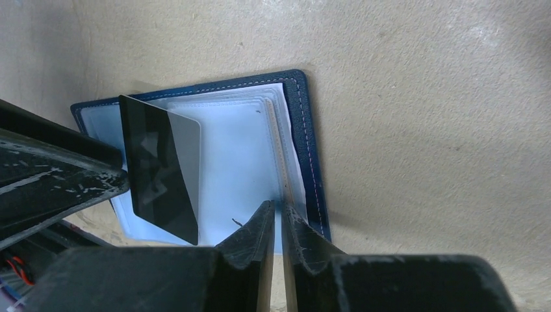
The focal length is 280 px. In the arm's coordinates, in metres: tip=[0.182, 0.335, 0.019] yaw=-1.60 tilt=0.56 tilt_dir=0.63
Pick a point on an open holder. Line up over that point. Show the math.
Open holder: pixel (302, 143)
Spot straight below the gripper: (284, 200)
Error right in the image: about 0.012 m
Error up in the image: about 0.036 m
Image right, in the arm's axes = (cos(yaw), sin(yaw)) = (cos(-1.60), sin(-1.60)) = (-0.029, -1.000)
Image up, in the arm's axes = (-sin(yaw), cos(yaw)) = (1.000, -0.029)
Move = error right * image right + error up * image up = 0.012 * (-0.029, -1.000) + 0.036 * (1.000, -0.029) = (0.036, -0.013) m
Target = tip + move = (0.182, 0.335) + (0.036, -0.013) = (0.218, 0.322) m
Length of the move = sqrt(0.036^2 + (-0.013)^2) = 0.038 m
Lined up already (within 0.02 m)? 0.038 >= 0.02, so no
